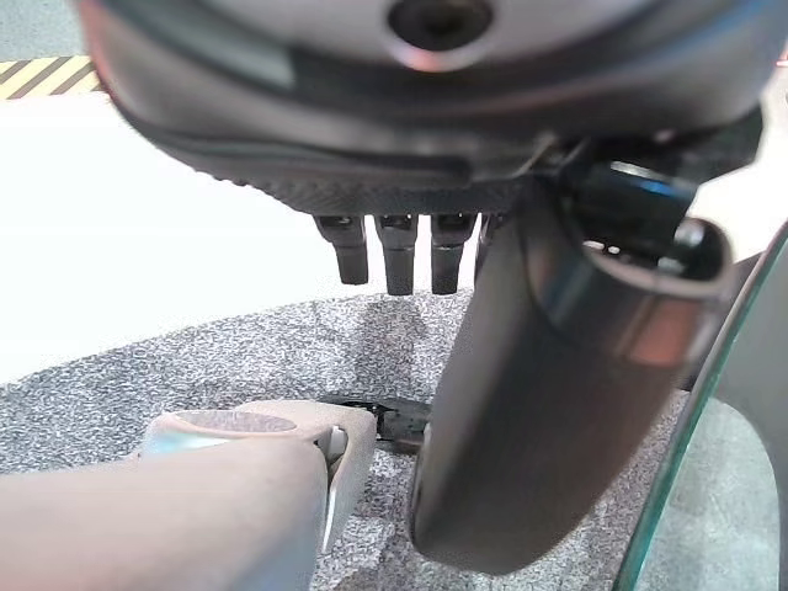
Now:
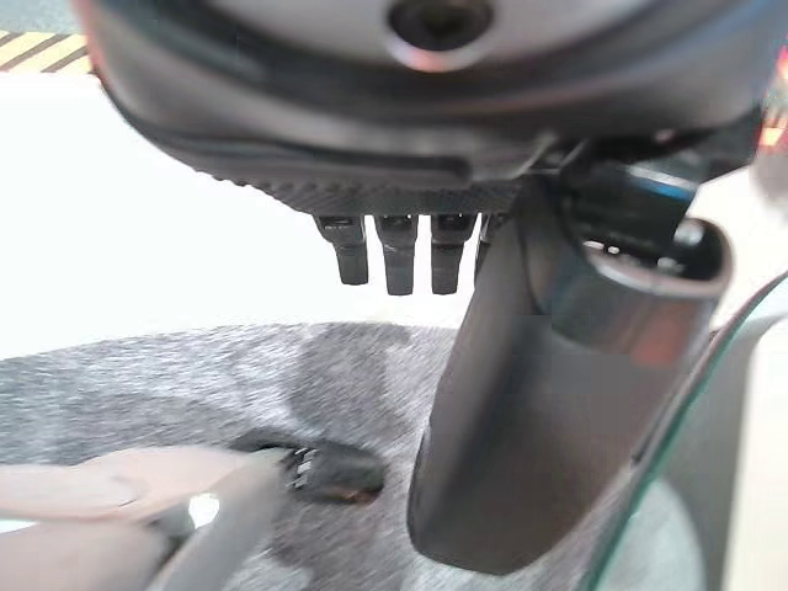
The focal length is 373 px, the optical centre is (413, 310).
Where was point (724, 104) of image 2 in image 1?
on the gripper
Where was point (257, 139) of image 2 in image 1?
on the gripper
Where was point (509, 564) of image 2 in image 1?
on the gripper
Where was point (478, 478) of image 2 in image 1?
on the gripper
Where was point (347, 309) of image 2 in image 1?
hidden
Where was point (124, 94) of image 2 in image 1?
on the gripper
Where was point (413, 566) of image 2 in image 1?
hidden
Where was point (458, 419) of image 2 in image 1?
on the gripper
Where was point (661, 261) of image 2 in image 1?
on the gripper
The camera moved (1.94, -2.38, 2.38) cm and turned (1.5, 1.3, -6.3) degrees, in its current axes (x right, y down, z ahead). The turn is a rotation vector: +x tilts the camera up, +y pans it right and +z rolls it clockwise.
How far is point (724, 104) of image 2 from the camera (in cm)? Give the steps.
Match in image 1: it moves with the camera, so can't triangulate
Depth by eye ≈ 4.4 cm
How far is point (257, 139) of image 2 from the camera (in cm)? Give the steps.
Match in image 1: it moves with the camera, so can't triangulate
Depth by eye ≈ 5.3 cm
